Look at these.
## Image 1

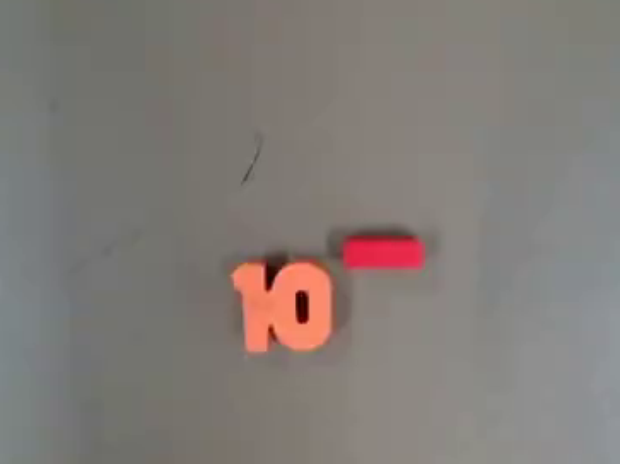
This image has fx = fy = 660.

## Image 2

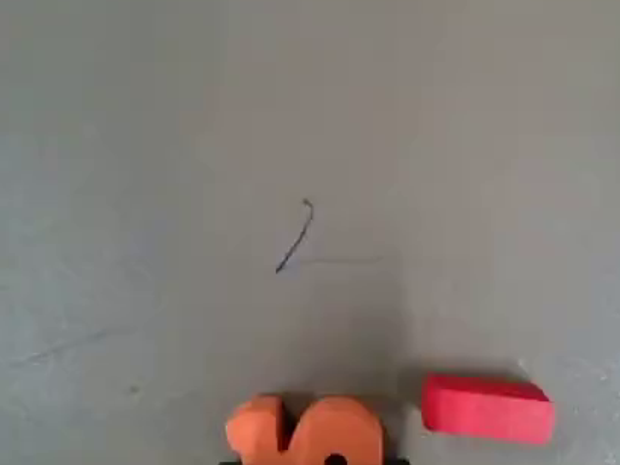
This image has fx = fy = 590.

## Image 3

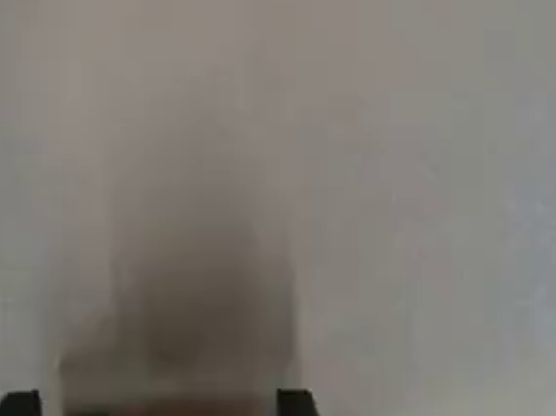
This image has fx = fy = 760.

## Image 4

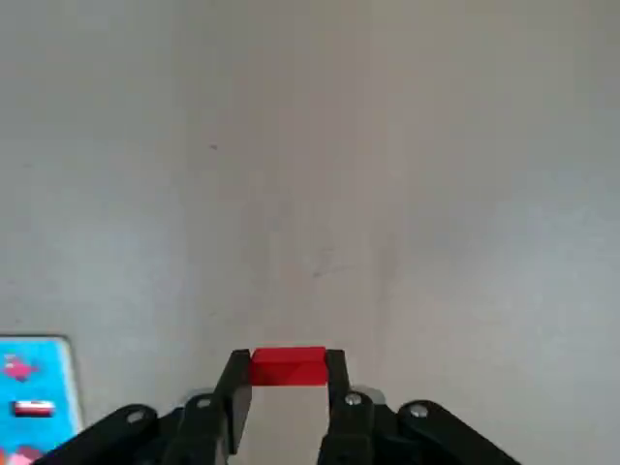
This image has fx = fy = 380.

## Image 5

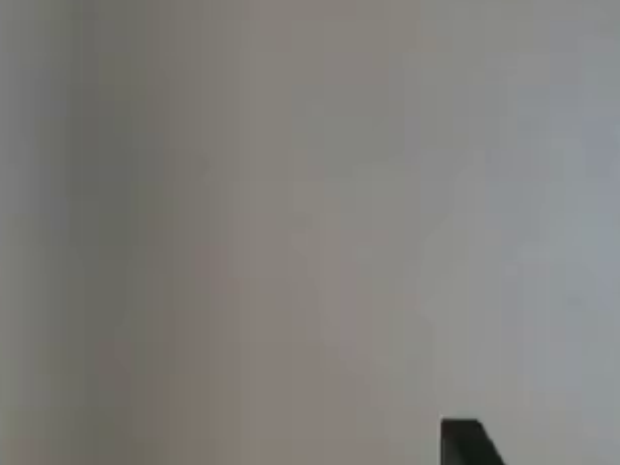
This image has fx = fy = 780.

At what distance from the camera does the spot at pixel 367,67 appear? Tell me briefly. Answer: 55.0 cm, roughly.
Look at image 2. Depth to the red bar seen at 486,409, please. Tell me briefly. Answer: About 13.8 cm.
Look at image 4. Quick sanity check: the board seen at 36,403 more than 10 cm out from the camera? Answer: yes
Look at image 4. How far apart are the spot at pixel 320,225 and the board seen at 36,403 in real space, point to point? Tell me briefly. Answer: That's roughly 24.6 cm.
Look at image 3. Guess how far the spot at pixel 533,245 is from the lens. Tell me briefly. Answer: 15.9 cm, roughly.
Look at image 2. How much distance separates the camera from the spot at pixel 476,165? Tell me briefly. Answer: Maybe 14.6 cm.
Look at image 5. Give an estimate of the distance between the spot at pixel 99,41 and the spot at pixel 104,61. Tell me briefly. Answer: Somewhere around 1.5 cm.
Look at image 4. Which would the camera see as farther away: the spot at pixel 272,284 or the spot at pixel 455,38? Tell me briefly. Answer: The spot at pixel 272,284 lies farther out.
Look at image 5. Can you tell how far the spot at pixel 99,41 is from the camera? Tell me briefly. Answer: 53.8 cm from the camera.
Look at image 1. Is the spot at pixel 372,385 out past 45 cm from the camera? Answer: no
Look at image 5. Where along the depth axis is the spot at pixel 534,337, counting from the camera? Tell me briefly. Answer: Looks like 61.2 cm.
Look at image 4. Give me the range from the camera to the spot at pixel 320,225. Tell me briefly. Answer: Maybe 23.0 cm.
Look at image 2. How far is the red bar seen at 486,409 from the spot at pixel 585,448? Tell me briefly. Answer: Best guess: 3.4 cm.
